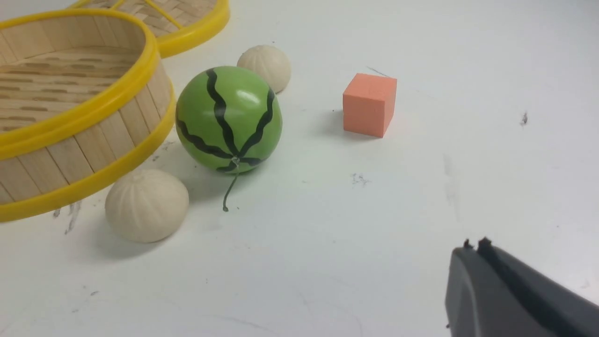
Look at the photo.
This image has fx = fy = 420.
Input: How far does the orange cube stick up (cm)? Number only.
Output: 3.3
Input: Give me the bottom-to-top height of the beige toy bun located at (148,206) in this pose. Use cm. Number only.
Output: 3.8
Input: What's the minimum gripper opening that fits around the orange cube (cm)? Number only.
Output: 4.1
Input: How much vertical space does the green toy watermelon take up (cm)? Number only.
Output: 7.5
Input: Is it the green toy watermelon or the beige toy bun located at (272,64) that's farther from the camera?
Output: beige toy bun
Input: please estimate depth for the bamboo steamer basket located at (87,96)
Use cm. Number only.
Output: 36.9
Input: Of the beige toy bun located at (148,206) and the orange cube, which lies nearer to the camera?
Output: beige toy bun
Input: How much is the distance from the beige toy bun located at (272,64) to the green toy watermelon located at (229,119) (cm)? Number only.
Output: 12.7
